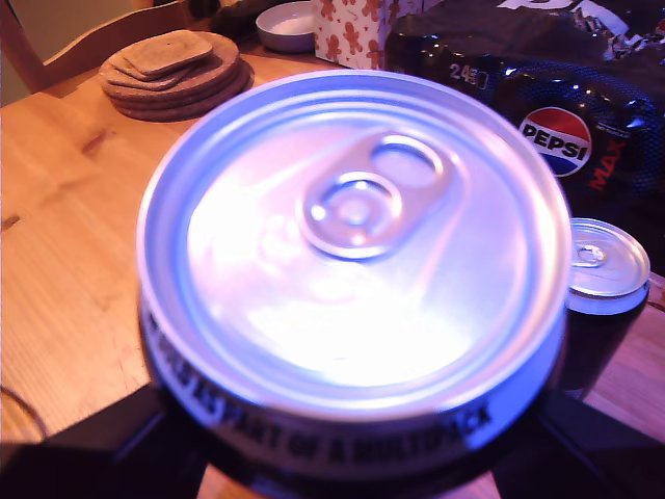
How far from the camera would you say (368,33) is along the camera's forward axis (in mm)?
585

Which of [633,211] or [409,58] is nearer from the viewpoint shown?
[633,211]

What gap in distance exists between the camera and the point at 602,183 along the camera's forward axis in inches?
14.31

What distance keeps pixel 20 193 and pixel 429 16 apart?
0.458 m

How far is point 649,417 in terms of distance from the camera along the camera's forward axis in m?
0.296

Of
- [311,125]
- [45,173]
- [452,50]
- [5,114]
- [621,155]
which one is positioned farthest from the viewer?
[5,114]

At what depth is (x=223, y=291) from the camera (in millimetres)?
83

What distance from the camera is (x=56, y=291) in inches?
15.80

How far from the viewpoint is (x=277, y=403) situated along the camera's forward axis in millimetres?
65

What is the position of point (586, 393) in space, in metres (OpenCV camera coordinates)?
(0.154, 0.088, 0.294)

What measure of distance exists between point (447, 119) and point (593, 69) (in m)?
0.322

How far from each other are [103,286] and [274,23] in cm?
50.8

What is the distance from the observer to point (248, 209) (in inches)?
3.72

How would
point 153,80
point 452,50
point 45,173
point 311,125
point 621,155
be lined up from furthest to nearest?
point 153,80 > point 45,173 > point 452,50 > point 621,155 > point 311,125

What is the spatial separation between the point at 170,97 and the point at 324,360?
57.1cm

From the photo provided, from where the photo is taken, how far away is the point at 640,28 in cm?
41.0

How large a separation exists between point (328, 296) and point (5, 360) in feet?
1.242

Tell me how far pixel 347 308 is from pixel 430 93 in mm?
58

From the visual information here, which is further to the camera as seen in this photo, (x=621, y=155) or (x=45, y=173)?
(x=45, y=173)

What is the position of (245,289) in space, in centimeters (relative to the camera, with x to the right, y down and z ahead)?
(-1.7, 0.7, 8.4)

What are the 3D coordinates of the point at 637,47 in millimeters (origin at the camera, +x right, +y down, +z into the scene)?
(242, -167, 382)

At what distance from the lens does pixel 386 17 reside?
571mm

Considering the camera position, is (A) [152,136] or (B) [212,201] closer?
(B) [212,201]
